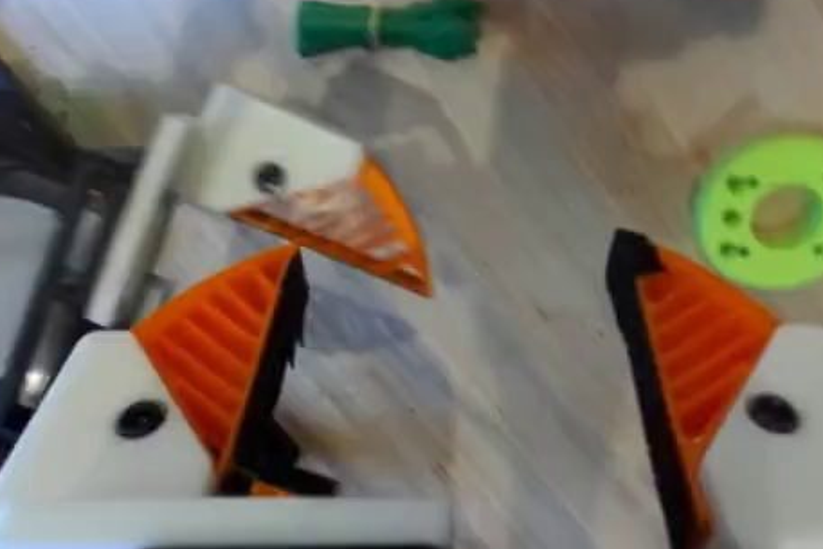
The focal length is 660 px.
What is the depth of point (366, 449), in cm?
45.3
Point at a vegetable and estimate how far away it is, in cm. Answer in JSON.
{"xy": [388, 26], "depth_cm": 34.2}
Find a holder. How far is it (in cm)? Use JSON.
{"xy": [728, 224], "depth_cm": 37.1}
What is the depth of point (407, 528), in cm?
9.4
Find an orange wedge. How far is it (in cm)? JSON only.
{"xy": [361, 231], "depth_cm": 23.1}
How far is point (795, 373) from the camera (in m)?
0.124
